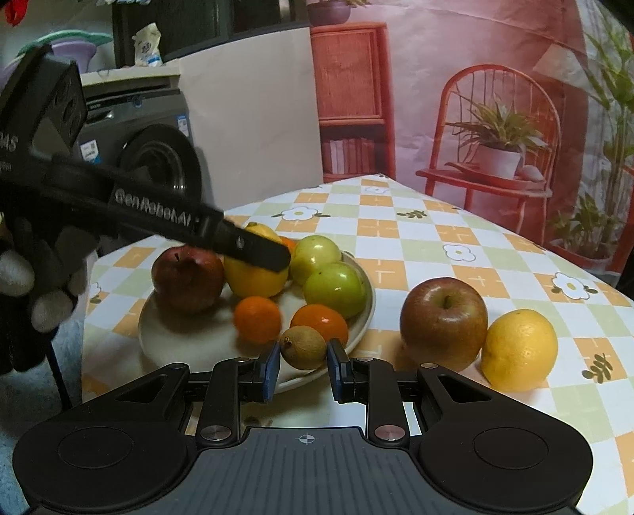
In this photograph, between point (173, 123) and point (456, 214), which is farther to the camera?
point (173, 123)

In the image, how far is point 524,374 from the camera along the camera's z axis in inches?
5.26

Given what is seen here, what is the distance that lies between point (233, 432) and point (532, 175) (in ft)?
3.163

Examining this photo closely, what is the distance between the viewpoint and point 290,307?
253 mm

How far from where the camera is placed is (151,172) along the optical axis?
105.6 cm

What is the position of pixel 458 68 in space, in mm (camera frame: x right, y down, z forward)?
(407, -549, 554)

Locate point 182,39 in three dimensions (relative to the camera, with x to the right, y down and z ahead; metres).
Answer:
(-0.590, -1.155, 0.999)

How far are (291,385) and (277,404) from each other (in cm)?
3.4

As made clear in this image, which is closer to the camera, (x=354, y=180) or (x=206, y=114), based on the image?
(x=354, y=180)

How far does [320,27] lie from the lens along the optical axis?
58.3cm

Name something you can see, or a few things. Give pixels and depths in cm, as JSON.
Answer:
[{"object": "yellow citrus", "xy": [518, 350], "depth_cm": 13.8}, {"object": "dark red fruit", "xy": [188, 279], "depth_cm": 22.2}, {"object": "red apple", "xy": [443, 323], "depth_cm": 16.0}, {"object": "pale round plate", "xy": [178, 341], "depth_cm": 22.5}, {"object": "small brown kiwi", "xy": [303, 348], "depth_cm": 14.3}, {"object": "large yellow lemon", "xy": [254, 281], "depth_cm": 23.5}]

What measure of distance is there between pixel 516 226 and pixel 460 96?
1.416 ft

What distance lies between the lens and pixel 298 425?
16.4 cm

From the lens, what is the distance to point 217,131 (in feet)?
3.700

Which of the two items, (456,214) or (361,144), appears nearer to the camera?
(456,214)

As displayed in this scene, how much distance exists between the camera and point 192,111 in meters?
1.093

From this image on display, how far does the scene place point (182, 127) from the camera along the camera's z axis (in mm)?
1081

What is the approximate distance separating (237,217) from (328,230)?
0.156 meters
